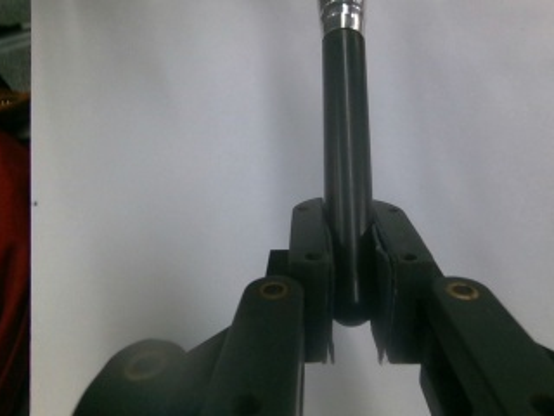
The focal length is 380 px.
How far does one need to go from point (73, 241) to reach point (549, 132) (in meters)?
0.230

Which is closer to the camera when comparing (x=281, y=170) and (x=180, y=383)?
(x=180, y=383)

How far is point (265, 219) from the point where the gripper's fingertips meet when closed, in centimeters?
6.5

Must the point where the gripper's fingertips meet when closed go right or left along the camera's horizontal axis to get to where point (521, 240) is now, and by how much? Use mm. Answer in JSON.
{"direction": "right", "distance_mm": 86}

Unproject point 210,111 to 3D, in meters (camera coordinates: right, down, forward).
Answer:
(-0.034, -0.050, 0.199)

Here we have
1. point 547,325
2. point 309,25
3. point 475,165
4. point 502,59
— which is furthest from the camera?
point 309,25

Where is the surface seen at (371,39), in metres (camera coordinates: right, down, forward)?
(0.052, -0.094, 0.204)

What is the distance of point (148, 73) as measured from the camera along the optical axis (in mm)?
214

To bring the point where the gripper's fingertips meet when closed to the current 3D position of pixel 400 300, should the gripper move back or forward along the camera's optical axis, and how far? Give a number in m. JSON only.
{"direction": "back", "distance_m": 0.040}

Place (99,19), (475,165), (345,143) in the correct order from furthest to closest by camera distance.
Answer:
1. (99,19)
2. (475,165)
3. (345,143)

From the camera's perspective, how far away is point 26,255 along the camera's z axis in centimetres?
22.3

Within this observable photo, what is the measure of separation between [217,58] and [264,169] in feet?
0.251

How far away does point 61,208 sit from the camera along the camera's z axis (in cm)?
18.8

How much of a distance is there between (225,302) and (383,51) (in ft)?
0.501

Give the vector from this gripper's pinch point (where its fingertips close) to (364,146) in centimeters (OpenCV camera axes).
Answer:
(0.2, -2.1, -2.3)

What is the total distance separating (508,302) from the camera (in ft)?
0.471

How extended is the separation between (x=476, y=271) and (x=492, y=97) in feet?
0.298

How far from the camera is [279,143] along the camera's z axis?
18.6 cm

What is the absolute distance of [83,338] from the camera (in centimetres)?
16.2

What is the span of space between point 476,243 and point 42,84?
0.791ft

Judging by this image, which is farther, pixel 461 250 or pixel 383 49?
pixel 383 49

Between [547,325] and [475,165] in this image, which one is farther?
[475,165]

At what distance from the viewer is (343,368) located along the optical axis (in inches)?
5.66

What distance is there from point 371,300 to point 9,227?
8.84 inches

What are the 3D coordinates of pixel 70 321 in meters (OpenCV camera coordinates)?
(-0.087, 0.048, 0.166)

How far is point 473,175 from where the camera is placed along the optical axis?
16.6 cm

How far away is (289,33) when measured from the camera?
212 mm
